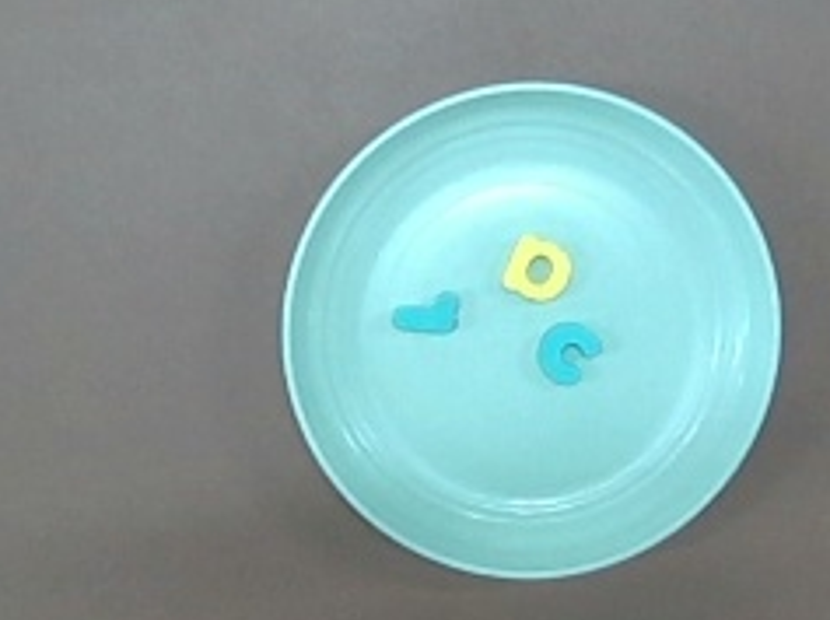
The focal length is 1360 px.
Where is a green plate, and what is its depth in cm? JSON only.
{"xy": [520, 453], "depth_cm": 56.2}
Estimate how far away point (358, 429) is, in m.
0.552
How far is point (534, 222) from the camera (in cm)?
55.0
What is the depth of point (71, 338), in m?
0.557
